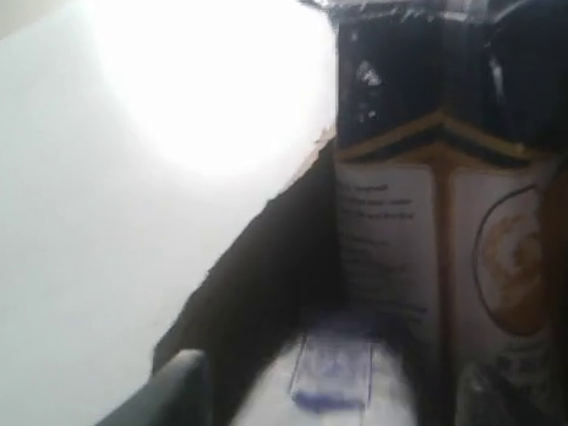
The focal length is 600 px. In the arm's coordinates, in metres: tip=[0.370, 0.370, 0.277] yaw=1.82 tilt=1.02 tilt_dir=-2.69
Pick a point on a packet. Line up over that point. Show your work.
Packet: pixel (449, 157)
Going straight down, the gripper lands: below the image
Offset right in the image ≈ 0.029 m
Offset up in the image ≈ 0.069 m
Image right, in the arm's axes = (cos(yaw), sin(yaw)) = (cos(1.82), sin(1.82)) = (-0.247, 0.969)
Image up, in the arm's axes = (-sin(yaw), cos(yaw)) = (-0.969, -0.247)
Move = offset right * image right + offset up * image up = 0.029 * (-0.247, 0.969) + 0.069 * (-0.969, -0.247) = (-0.074, 0.011) m
Target = tip + move = (0.370, 0.370) + (-0.074, 0.011) = (0.296, 0.381) m
Length of the move = sqrt((-0.074)^2 + 0.011^2) = 0.075 m
Lined up to begin with (within 0.02 m)? 0.075 >= 0.02, so no
